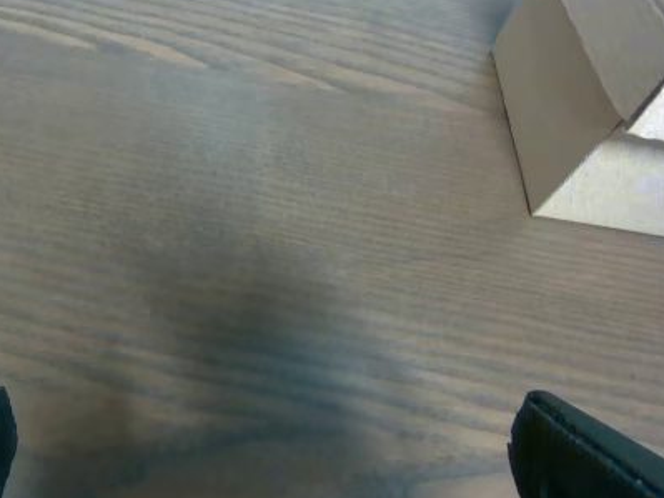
| end effector approach distance the box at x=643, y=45 | 13.9 centimetres |
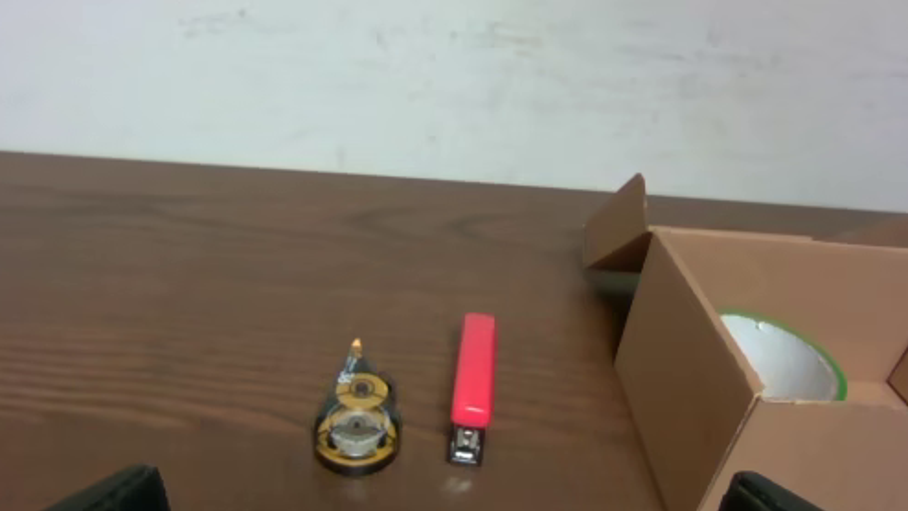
| end effector approach distance the box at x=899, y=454 | 11.5 centimetres |
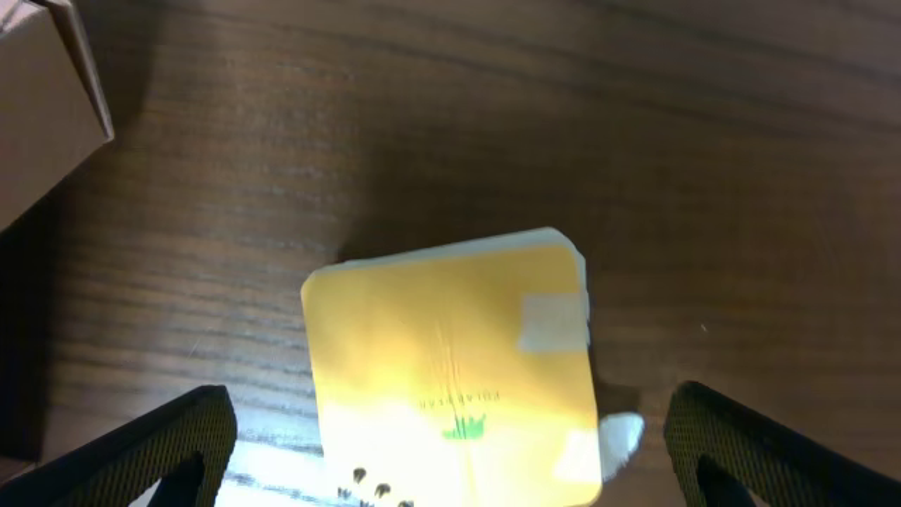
| end effector approach distance the box at x=54, y=113 | 4.7 centimetres |
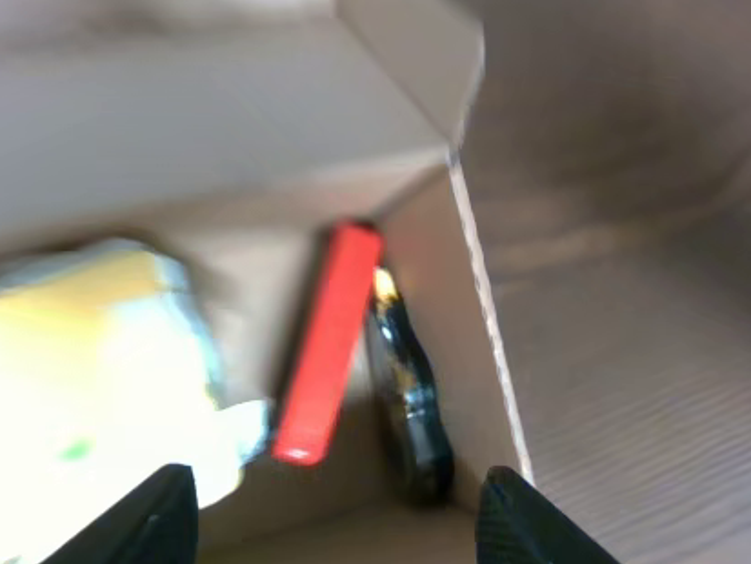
| end effector approach distance the box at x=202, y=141 | 12.7 centimetres |
